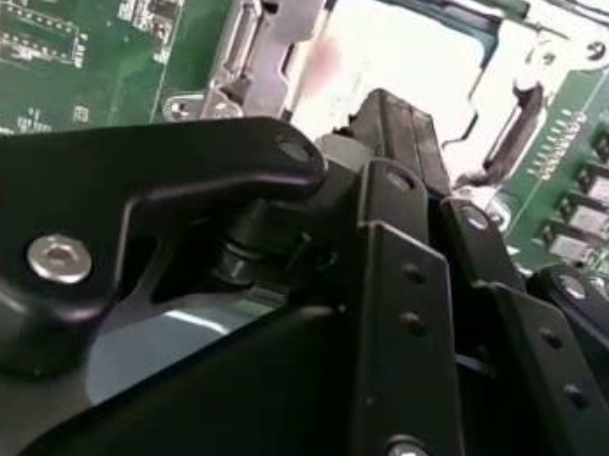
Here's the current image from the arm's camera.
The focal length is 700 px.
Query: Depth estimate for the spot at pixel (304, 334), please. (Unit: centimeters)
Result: The spot at pixel (304, 334) sits about 8.8 centimeters away.
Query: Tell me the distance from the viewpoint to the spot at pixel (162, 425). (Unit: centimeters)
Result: About 6.9 centimeters from the camera.
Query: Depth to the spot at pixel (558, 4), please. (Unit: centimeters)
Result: Roughly 16.4 centimeters.
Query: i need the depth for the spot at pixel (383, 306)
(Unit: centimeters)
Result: 8.6 centimeters from the camera.
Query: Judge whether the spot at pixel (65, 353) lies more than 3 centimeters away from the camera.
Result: yes
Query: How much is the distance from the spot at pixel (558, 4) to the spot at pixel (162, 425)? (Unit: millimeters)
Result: roughly 142 millimeters
